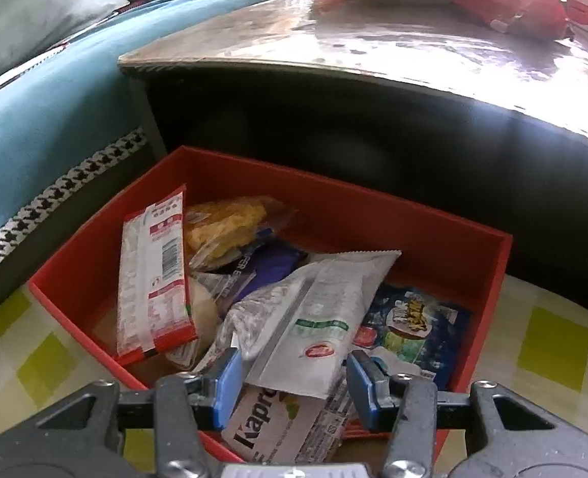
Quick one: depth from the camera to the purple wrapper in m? 0.281 m
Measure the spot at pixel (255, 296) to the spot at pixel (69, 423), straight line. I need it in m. 0.155 m
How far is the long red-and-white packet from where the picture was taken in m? 0.235 m
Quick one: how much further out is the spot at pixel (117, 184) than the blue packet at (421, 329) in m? 0.191 m
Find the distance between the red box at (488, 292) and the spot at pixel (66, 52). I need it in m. 0.667 m
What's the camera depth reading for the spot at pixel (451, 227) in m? 0.223 m
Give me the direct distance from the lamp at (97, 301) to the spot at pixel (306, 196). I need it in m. lamp not visible
